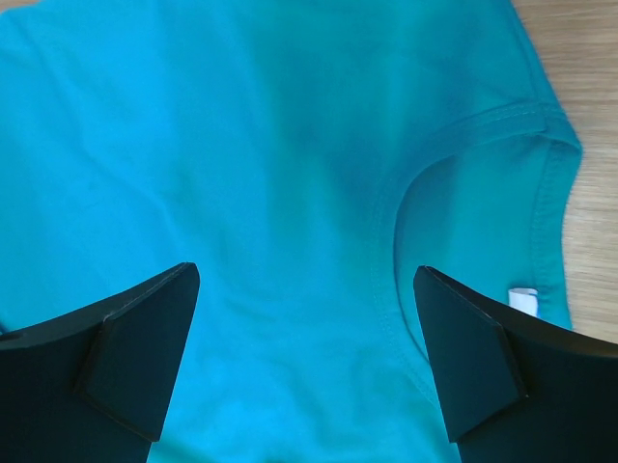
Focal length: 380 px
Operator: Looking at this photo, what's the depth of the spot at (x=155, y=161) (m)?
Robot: 0.226 meters.
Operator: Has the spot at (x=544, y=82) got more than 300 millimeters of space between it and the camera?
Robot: Nope.
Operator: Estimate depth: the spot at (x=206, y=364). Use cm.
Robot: 26.6 centimeters.
